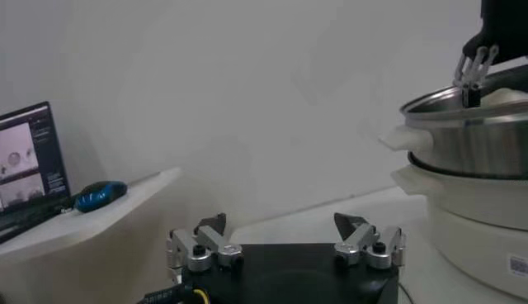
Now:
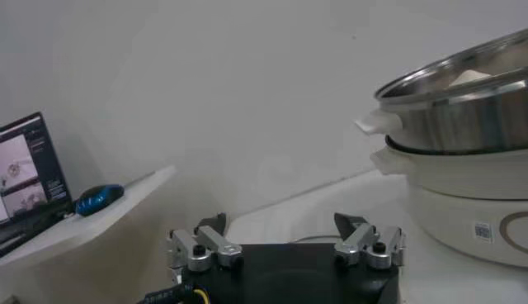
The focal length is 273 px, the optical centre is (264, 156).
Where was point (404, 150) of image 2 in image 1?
[431, 170]
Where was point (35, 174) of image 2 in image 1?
[36, 165]
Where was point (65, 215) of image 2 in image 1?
[63, 209]
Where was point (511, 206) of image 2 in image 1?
out of view
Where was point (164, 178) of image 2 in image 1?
[169, 180]
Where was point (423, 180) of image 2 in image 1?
[450, 203]
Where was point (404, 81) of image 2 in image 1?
[432, 98]
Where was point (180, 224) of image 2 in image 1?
[180, 226]
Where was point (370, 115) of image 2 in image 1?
[395, 130]
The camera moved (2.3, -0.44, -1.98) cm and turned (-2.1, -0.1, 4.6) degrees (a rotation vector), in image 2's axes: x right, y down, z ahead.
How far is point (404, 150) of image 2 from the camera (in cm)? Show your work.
In image 1: (431, 170)
Lens distortion: small
Corrected for the turn = (431, 170) rotated by (2.1, 0.1, -4.6) degrees = (432, 147)
Disparity in x = 432 − 404 = 28 px
Pixels from centre = 432 − 264 = 168 px
Depth = (focal length × move right − pixels from centre × move ahead) ÷ disparity = (273 × 2.3 − 168 × (-1.98)) ÷ 28 = (627.9 − (-332.64)) ÷ 28 = 960.54 ÷ 28 = 34.3 cm
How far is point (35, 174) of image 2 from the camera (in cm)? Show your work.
In image 1: (36, 165)
Lens distortion: small
Corrected for the turn = (36, 165) rotated by (2.1, 0.1, -4.6) degrees = (38, 173)
Disparity in x = 38 − 35 = 3 px, too small to triangulate
Estimated depth ≈ 69.3 cm
